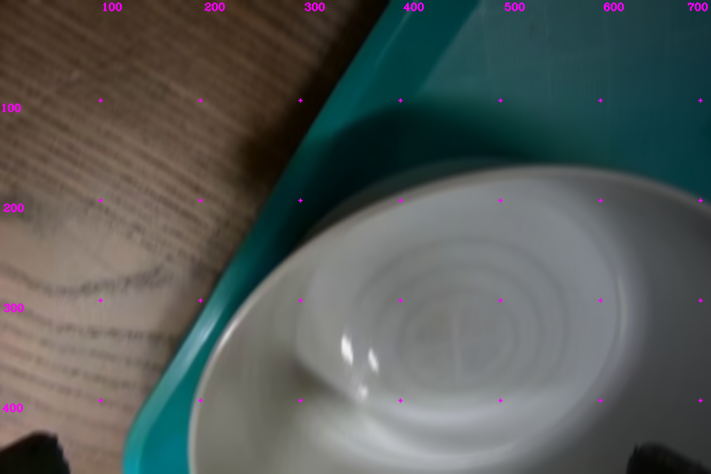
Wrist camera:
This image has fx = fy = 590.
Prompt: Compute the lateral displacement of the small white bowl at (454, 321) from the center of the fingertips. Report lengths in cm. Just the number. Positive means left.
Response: -2.8

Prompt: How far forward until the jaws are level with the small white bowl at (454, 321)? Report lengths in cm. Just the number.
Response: 5.8

